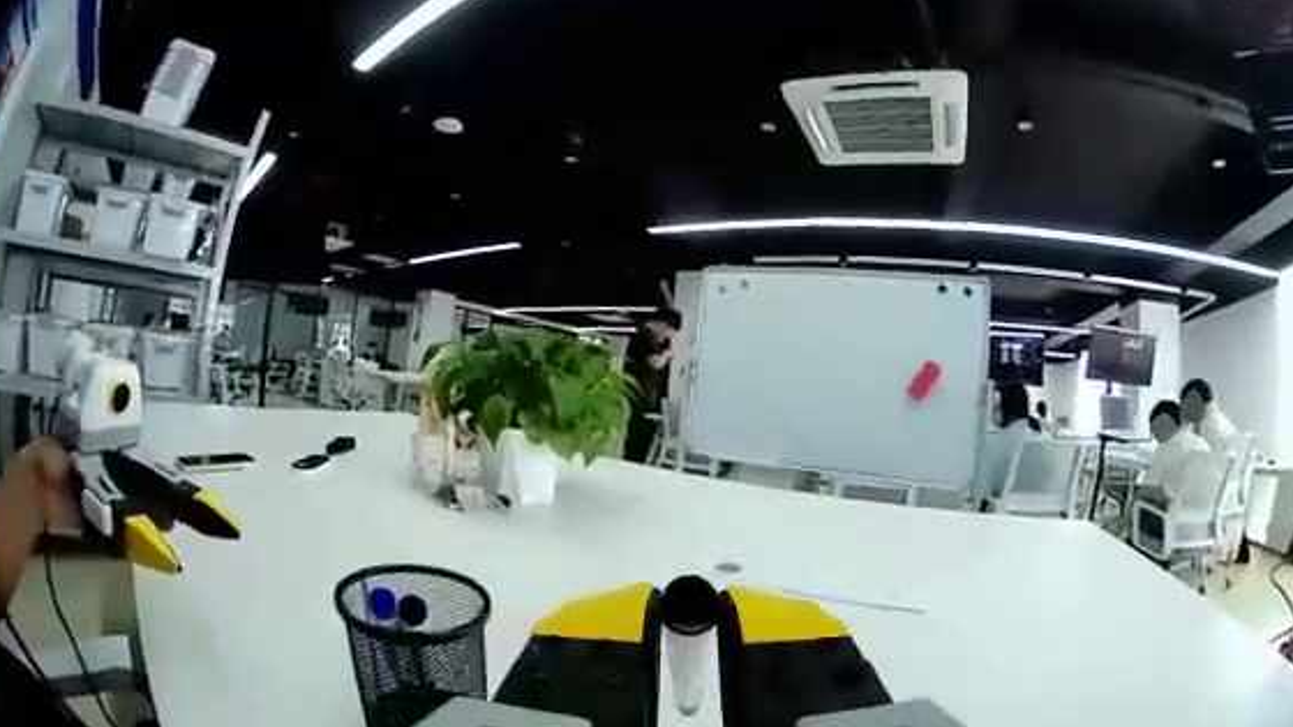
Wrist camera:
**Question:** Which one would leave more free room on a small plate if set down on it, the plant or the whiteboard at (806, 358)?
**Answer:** The plant.

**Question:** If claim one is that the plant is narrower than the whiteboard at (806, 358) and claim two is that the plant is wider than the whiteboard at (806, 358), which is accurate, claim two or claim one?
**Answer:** Claim one.

